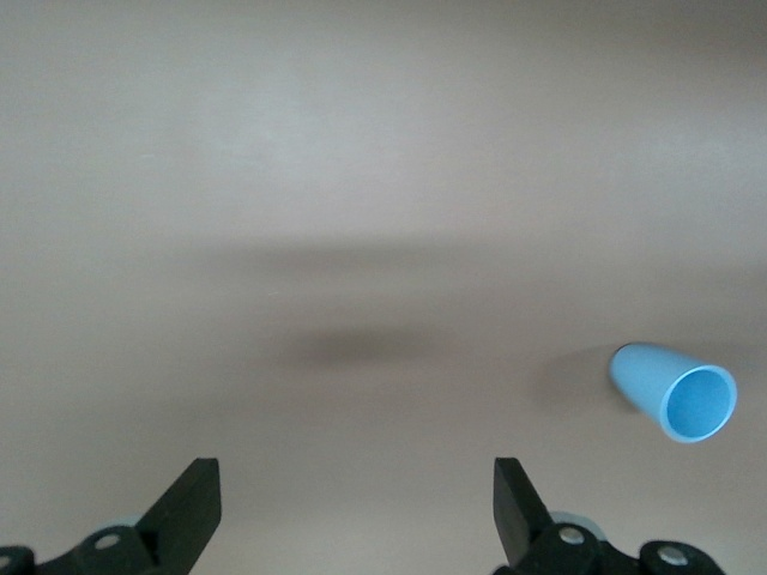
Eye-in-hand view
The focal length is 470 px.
need width of the blue cup
0.076 m
